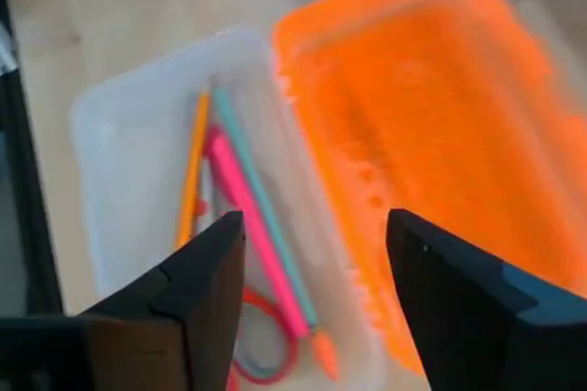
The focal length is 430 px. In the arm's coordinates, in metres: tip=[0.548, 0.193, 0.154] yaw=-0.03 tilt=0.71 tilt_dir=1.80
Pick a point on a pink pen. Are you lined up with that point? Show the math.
Pink pen: at (222, 157)
Spot straight below the gripper: (354, 266)
Error right in the picture: about -0.079 m
Error up in the picture: about 0.067 m
Picture right, in the arm's axes = (cos(yaw), sin(yaw)) = (cos(-0.03), sin(-0.03)) = (1.000, -0.030)
Picture up, in the arm's axes = (-sin(yaw), cos(yaw)) = (0.030, 1.000)
Move = error right * picture right + error up * picture up = -0.079 * (1.000, -0.030) + 0.067 * (0.030, 1.000) = (-0.077, 0.069) m
Target = tip + move = (0.548, 0.193) + (-0.077, 0.069) = (0.471, 0.262) m
Length of the move = sqrt((-0.077)^2 + 0.069^2) = 0.103 m
Lined up (within 0.02 m)? 0.103 >= 0.02, so no
